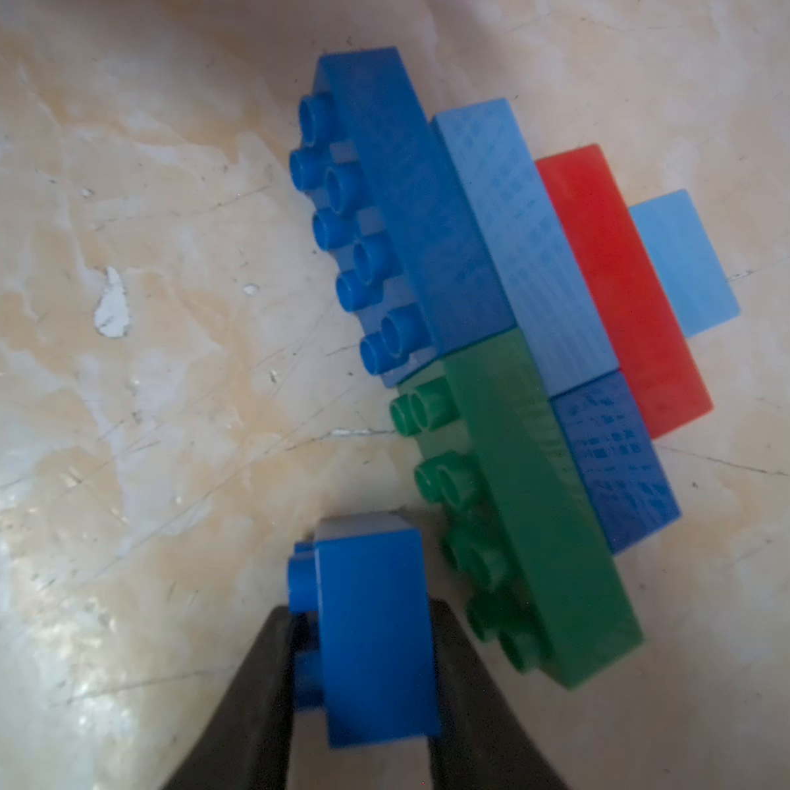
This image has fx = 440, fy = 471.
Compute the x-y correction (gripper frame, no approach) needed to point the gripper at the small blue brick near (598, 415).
Right: 0.052 m and up: 0.040 m
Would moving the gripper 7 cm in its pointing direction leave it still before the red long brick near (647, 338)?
No
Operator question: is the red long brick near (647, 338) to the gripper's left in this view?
No
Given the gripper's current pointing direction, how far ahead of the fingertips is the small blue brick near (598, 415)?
Roughly 0.021 m
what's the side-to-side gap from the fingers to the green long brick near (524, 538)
Right: 0.033 m
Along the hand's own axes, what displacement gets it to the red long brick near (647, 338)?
Right: 0.067 m, up: 0.052 m and forward: 0.035 m
